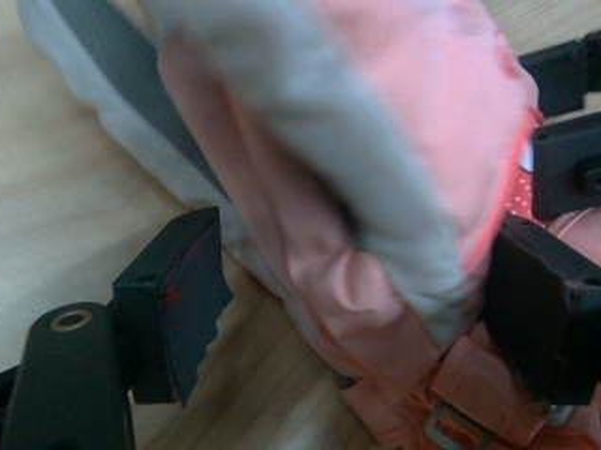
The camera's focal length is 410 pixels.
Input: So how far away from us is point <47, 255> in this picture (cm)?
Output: 11.0 centimetres
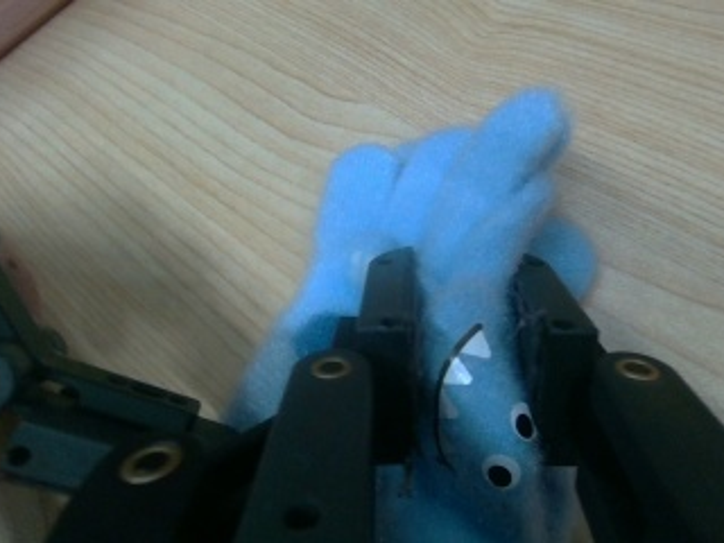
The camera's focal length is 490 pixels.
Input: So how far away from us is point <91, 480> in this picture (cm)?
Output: 5.6 centimetres
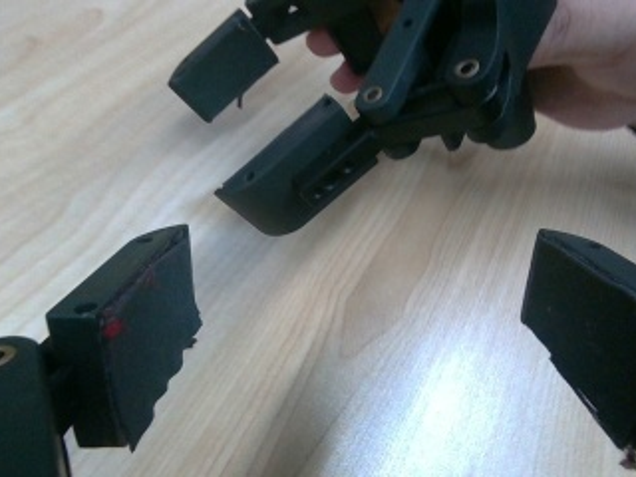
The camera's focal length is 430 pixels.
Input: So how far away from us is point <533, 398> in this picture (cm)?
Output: 17.4 centimetres
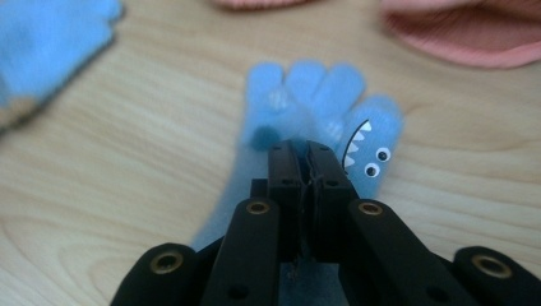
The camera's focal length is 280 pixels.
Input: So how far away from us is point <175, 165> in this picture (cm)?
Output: 12.8 centimetres
